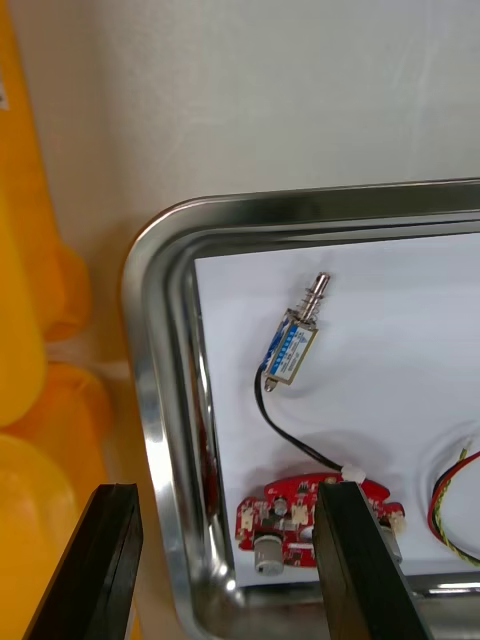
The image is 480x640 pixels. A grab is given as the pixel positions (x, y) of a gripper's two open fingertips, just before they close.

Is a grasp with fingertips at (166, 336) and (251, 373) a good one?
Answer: No

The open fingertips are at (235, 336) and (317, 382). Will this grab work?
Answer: Yes

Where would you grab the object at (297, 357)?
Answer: [[256, 319], [326, 349]]

